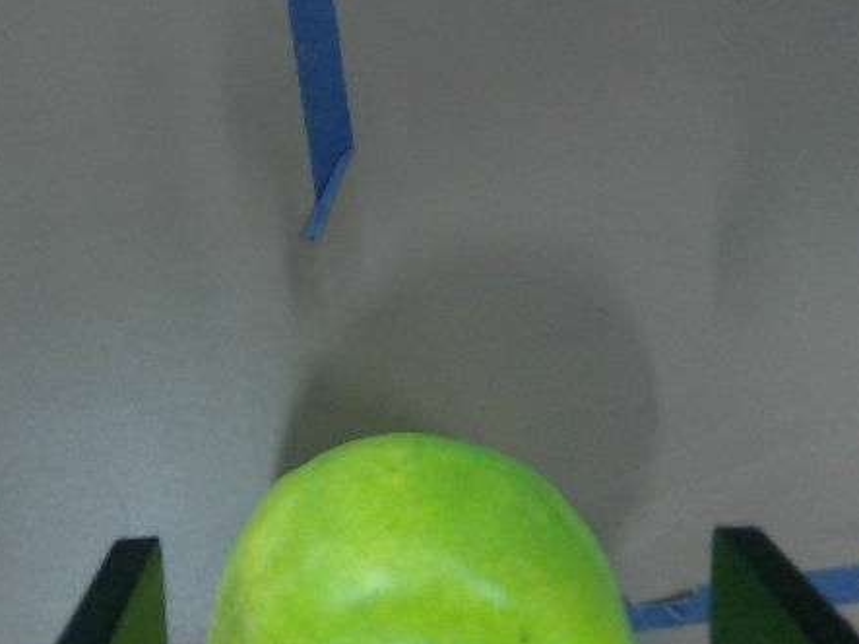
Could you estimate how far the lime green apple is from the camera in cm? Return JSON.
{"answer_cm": 16.1}
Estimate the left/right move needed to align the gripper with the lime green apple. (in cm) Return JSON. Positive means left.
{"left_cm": 0.4}
